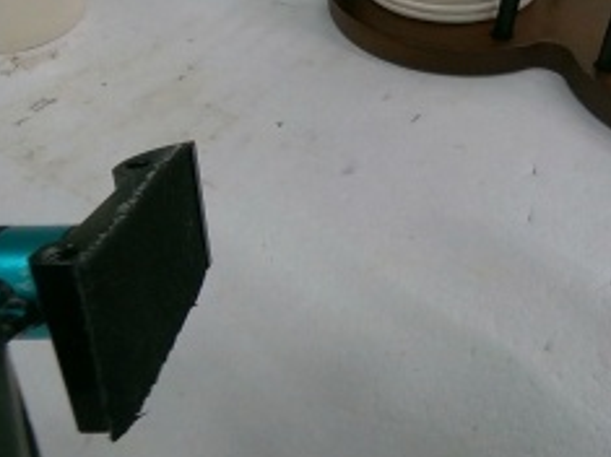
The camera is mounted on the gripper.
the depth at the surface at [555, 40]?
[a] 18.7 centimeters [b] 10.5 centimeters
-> a
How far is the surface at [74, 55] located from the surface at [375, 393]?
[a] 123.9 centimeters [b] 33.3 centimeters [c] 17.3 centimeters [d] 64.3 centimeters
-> c
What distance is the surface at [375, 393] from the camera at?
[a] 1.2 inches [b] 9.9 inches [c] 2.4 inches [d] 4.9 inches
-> d
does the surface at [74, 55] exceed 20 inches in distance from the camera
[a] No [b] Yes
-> a
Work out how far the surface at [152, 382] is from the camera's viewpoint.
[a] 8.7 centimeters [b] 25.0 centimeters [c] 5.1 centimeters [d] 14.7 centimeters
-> a
